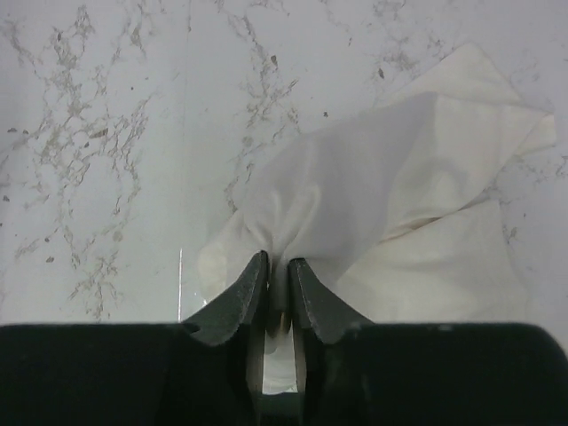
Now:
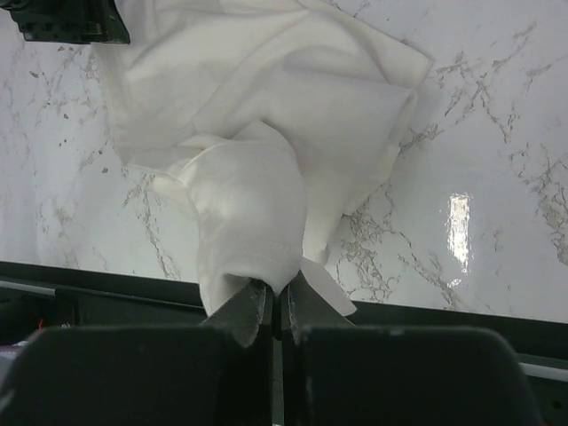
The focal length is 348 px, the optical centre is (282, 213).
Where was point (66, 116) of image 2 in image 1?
[6, 199]
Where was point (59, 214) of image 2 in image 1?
out of view
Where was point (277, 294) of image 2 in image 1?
on the gripper
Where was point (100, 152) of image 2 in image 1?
[47, 239]
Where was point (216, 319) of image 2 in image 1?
on the gripper
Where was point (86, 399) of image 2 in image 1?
on the gripper
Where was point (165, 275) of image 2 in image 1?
hidden
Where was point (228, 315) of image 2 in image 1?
on the gripper
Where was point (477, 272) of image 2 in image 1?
hidden
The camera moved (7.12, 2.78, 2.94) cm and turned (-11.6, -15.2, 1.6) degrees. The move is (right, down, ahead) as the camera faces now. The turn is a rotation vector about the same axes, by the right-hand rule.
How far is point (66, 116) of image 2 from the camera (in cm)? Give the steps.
Same point in image 1: (6, 199)
Lens distortion: small
Corrected for the turn = (6, 199) rotated by (11.6, 15.2, -1.6) degrees = (127, 140)
Parallax in x = 127 - 66 = 61 px
Pixels from centre = 127 - 282 = -155 px
Depth = (focal length * move right - pixels from centre * move ahead) / parallax = (348 * 7.12 - (-155) * 2.94) / 61 = (2477.76 - (-455.7)) / 61 = 2933.46 / 61 = 48.1 cm
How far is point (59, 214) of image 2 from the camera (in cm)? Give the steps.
Same point in image 1: out of view, so can't triangulate
Depth: about 50.1 cm
